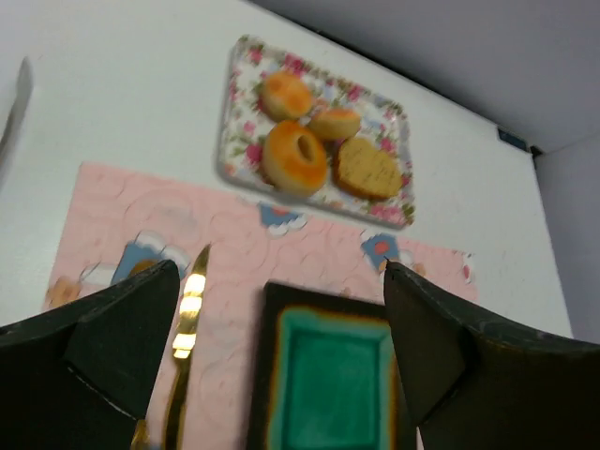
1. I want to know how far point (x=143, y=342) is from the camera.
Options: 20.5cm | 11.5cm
11.5cm
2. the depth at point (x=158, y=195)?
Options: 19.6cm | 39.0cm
39.0cm
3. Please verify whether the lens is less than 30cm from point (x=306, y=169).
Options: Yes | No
No
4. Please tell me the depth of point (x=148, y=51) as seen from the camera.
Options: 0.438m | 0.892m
0.438m
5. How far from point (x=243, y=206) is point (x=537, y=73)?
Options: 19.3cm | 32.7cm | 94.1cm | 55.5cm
55.5cm
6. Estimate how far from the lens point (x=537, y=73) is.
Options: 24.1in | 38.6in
24.1in
